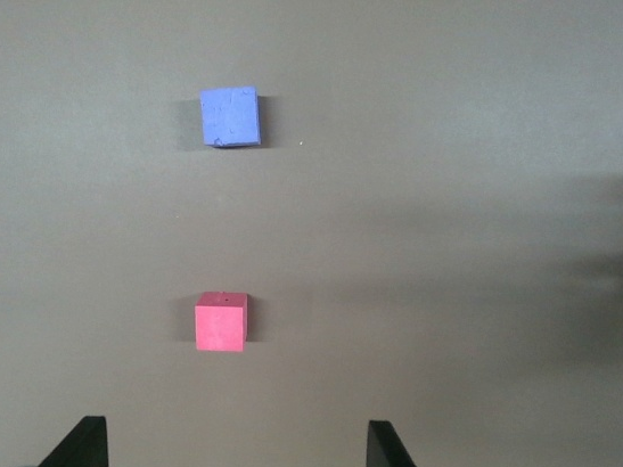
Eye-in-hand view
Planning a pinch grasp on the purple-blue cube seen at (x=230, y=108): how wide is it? 0.061 m
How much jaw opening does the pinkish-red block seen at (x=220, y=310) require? 0.062 m
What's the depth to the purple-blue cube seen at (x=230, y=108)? 0.485 m
